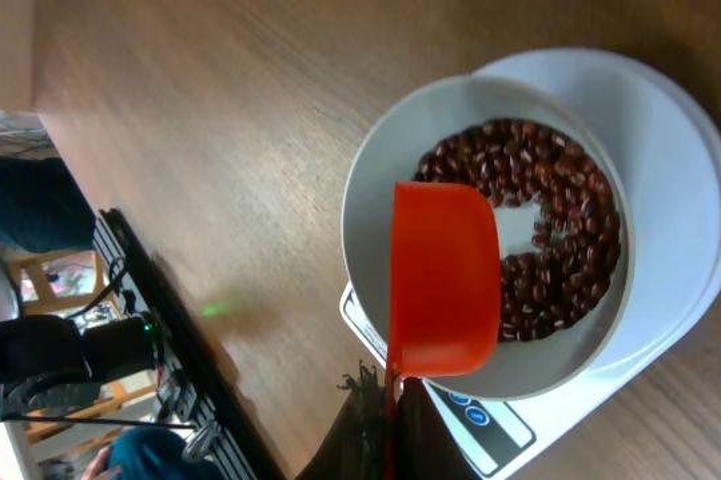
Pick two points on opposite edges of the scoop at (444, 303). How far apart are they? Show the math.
Real span: about 2.7 cm
Edges: (390, 302), (499, 306)
Span in the image = sqrt((499 - 390)^2 + (306 - 302)^2) = 109 px
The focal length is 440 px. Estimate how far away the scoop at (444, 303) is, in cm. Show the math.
Distance from the camera = focal length * real span / span in the image = 440 * 2.7 / 109 = 10.9 cm
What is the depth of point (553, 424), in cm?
21.5
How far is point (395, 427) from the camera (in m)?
0.07
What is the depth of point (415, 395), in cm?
8.2
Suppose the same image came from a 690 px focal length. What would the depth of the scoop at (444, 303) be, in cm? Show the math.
Distance from the camera = focal length * real span / span in the image = 690 * 2.7 / 109 = 17.1 cm
